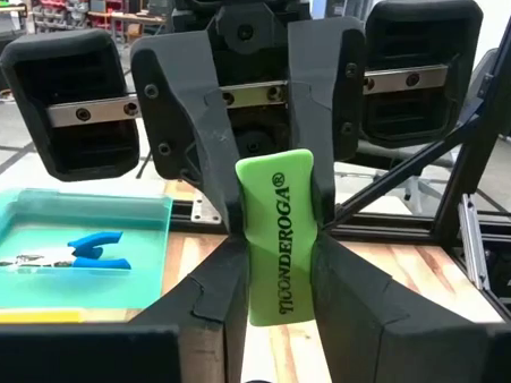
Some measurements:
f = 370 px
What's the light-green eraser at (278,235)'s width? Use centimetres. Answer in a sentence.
In reality, the light-green eraser at (278,235) is 2.0 centimetres wide.
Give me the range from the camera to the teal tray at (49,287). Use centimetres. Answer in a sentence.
Relative to the camera, the teal tray at (49,287) sits at a depth of 46.3 centimetres.
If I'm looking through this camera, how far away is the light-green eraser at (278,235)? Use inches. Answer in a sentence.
The camera sees the light-green eraser at (278,235) at a depth of 4.0 inches.
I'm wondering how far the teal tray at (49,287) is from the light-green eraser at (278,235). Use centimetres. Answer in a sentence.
The light-green eraser at (278,235) and the teal tray at (49,287) are 45.9 centimetres apart.
